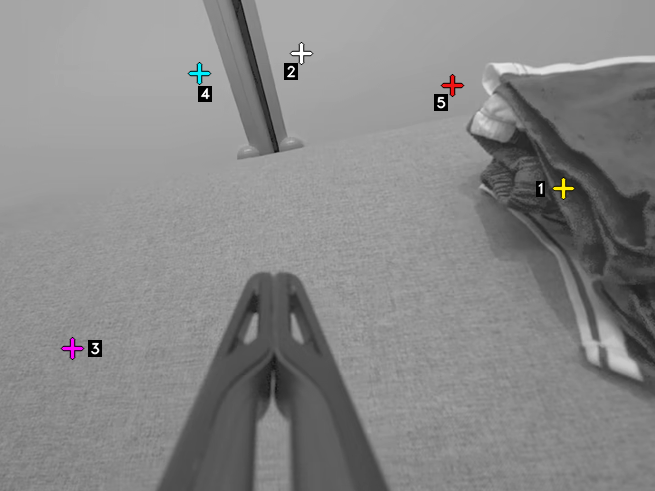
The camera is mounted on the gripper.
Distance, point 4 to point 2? roughly 5.9 inches
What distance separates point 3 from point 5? roughly 23.5 inches
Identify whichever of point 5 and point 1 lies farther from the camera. point 5
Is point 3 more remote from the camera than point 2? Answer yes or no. no
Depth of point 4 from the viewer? roughly 24.8 inches
